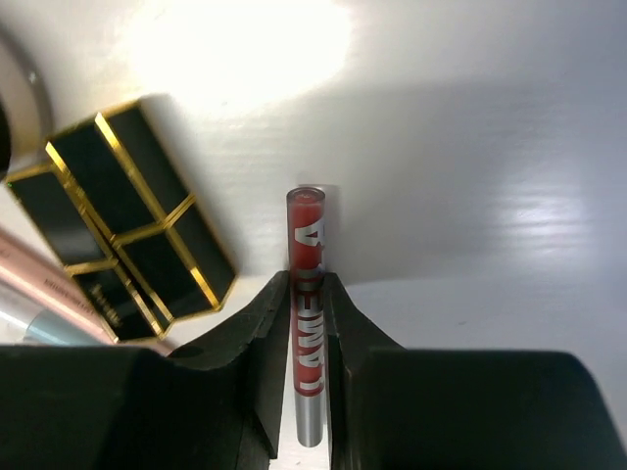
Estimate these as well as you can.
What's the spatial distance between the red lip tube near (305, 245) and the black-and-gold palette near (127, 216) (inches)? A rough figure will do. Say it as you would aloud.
Two inches
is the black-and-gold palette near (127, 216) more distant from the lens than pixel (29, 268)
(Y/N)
N
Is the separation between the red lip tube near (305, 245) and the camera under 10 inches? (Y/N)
Y
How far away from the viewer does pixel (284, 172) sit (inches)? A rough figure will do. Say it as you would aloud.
Five inches
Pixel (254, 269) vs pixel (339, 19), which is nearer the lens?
Pixel (339, 19)
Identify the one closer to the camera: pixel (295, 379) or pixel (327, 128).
Pixel (327, 128)
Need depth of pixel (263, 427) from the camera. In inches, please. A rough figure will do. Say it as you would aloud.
Three inches
